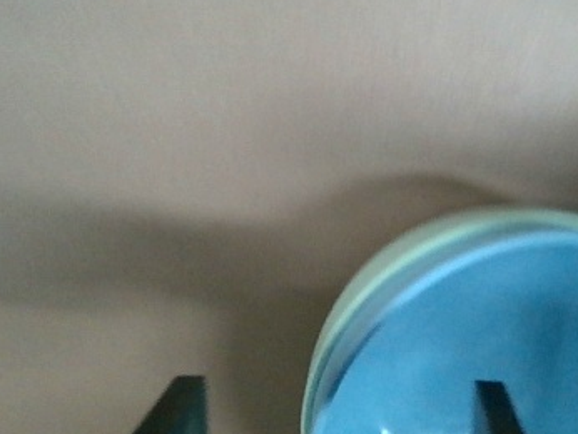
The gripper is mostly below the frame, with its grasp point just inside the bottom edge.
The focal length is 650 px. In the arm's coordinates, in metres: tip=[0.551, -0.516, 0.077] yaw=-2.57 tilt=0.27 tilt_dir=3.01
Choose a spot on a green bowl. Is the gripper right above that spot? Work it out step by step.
Green bowl: at (343, 321)
Spot straight below the gripper: (334, 414)
Offset right in the image: about 0.005 m
Offset up in the image: about 0.019 m
Image right, in the arm's axes = (cos(yaw), sin(yaw)) = (cos(-2.57), sin(-2.57)) = (-0.841, -0.541)
Image up, in the arm's axes = (-sin(yaw), cos(yaw)) = (0.541, -0.841)
Move = offset right * image right + offset up * image up = 0.005 * (-0.841, -0.541) + 0.019 * (0.541, -0.841) = (0.006, -0.019) m
Goal = tip + move = (0.551, -0.516) + (0.006, -0.019) = (0.557, -0.535) m
Distance to move = sqrt(0.006^2 + (-0.019)^2) = 0.01992 m
Lined up (within 0.02 m)? 0.01992 < 0.02, so yes
